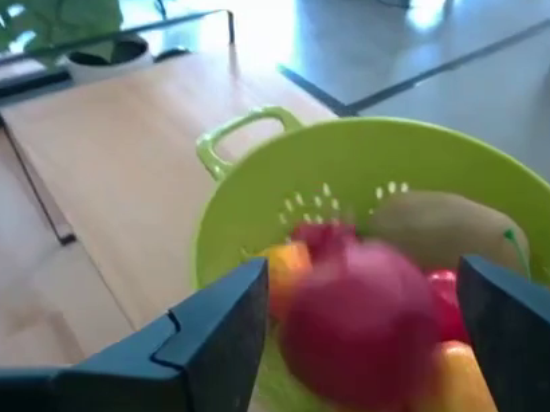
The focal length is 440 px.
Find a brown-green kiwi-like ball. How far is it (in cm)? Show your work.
Position in the image: (442, 222)
Opposite edges: (368, 225), (527, 237)
Size in pixels = √((527 − 368)² + (237 − 225)²) = 159 px
True size ≈ 6.7 cm
Depth = focal length × true size ÷ size in pixels = 440 × 6.7 ÷ 159 = 18.5 cm
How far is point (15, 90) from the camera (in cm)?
54.9
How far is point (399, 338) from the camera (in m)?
0.121
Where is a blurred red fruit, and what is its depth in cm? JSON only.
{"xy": [361, 321], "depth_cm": 12.1}
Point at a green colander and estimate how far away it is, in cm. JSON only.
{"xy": [549, 254], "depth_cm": 18.6}
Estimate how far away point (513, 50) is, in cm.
277.4
